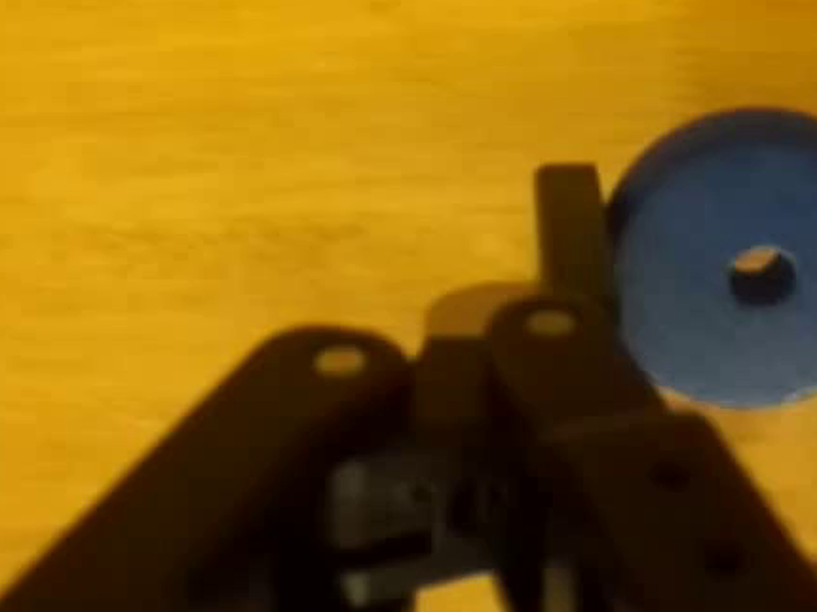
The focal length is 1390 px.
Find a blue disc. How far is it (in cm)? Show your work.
Pixel: (755, 213)
Opposite edges: (749, 108), (778, 403)
Size in pixels = √((778 - 749)² + (403 - 108)²) = 296 px
Real size ≈ 3.5 cm
Distance from the camera = focal length × real size / size in pixels = 1390 × 3.5 / 296 = 16.4 cm
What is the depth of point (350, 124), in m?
0.27
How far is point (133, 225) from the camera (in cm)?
28.0
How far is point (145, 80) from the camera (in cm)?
26.6
